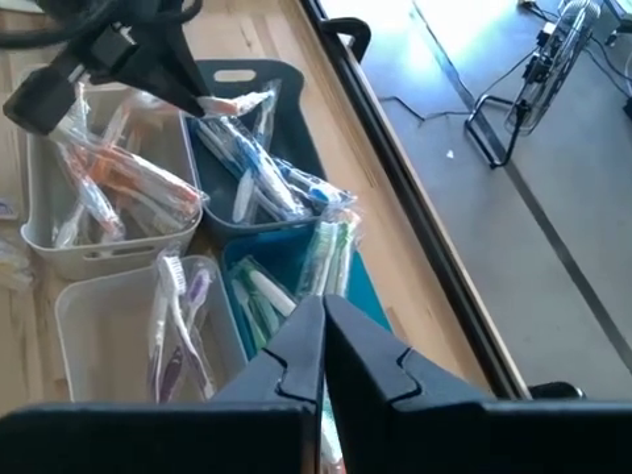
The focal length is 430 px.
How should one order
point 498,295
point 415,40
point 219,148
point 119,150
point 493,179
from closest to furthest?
point 119,150 < point 219,148 < point 498,295 < point 493,179 < point 415,40

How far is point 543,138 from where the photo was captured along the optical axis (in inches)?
83.31

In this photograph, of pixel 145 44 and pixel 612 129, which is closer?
pixel 145 44

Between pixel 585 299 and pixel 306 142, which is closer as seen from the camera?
pixel 306 142

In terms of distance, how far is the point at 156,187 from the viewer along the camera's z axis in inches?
14.08

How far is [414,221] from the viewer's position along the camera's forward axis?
518mm

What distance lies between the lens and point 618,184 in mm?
2113

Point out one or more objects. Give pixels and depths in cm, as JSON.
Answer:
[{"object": "dark blue bin", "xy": [252, 79], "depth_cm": 47.5}, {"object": "teal bin", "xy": [365, 285], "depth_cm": 38.6}]

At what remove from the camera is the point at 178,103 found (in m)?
0.302

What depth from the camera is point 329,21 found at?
622 millimetres

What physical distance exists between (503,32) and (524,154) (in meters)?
0.954

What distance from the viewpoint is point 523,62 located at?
237.6 centimetres

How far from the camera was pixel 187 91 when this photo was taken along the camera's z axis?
0.982 ft

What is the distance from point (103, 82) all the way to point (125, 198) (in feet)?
0.426

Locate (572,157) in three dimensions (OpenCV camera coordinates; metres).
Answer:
(1.222, -0.382, 2.113)

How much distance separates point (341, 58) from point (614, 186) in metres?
2.017

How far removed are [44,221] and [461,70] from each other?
2273mm

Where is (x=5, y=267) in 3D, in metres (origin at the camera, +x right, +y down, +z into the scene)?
(-0.275, 0.027, 0.357)
